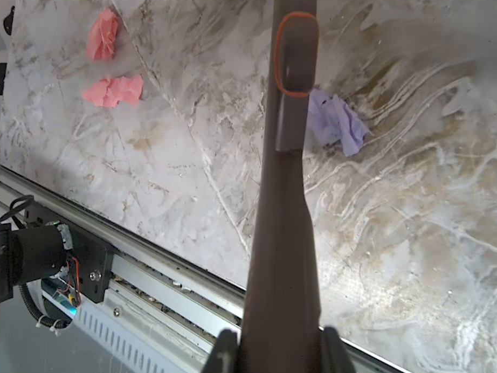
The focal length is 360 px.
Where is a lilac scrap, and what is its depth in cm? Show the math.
Position in the image: (334, 122)
Endpoints: (317, 138), (348, 106)
Size in the image = sqrt((348 - 317)^2 + (138 - 106)^2) = 45 px
Real size: about 3.7 cm
Distance = focal length * real size / size in the image = 360 * 3.7 / 45 = 29.6 cm
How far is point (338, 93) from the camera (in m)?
0.312
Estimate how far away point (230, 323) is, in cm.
36.0
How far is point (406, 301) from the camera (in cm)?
27.7
